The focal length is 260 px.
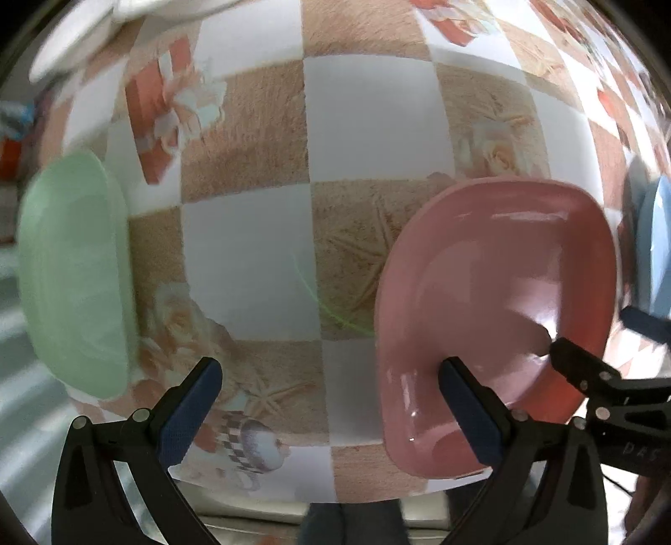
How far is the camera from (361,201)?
4.16 inches

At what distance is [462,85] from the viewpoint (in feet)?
0.297

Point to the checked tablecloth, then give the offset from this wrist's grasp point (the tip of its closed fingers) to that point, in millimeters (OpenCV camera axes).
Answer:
[369, 125], offset (18, -107, -31)

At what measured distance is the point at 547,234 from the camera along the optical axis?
95 millimetres

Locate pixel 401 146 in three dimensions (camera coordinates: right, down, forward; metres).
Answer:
(0.032, -0.062, 0.101)

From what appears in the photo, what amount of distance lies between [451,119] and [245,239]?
0.115 m

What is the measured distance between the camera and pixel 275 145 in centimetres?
10.3

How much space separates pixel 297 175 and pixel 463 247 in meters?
0.078

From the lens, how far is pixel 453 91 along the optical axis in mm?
92

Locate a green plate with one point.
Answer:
[71,273]

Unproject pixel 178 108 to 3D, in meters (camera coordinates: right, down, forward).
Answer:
(-0.083, -0.097, 0.098)

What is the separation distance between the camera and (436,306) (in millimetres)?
105

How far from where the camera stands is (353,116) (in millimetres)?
99

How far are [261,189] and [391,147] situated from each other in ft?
0.200

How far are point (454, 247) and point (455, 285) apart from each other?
1.6cm

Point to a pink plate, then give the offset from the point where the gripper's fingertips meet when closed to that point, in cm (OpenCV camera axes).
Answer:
(494, 302), offset (7.8, -2.7, -2.7)

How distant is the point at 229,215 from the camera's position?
10.9 centimetres
